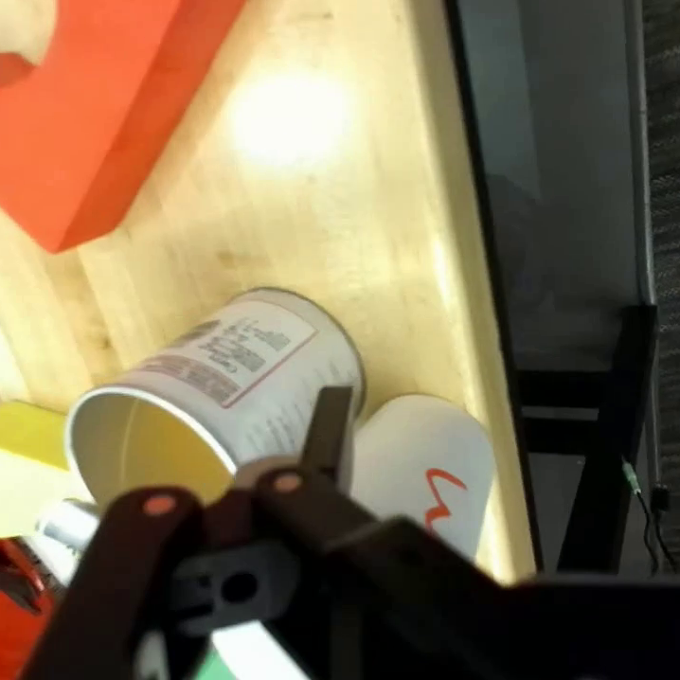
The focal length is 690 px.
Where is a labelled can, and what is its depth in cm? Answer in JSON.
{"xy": [205, 411], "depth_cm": 21.7}
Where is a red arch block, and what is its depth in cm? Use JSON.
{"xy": [53, 129], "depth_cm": 24.3}
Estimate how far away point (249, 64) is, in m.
0.248
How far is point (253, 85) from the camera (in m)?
0.251
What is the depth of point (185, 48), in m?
0.230
